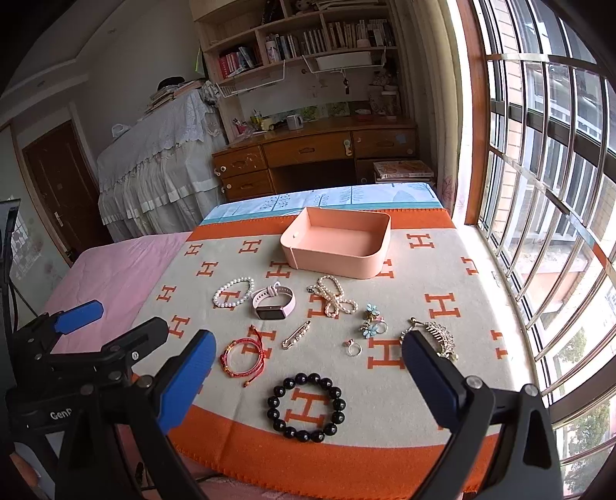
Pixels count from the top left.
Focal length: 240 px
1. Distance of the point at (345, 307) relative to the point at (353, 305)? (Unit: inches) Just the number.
0.5
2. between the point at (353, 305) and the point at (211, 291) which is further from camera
point at (211, 291)
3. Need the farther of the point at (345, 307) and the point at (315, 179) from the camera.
point at (315, 179)
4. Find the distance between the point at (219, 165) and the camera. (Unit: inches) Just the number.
50.6
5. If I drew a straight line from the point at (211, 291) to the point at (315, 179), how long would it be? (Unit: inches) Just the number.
48.1
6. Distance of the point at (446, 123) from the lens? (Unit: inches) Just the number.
22.2
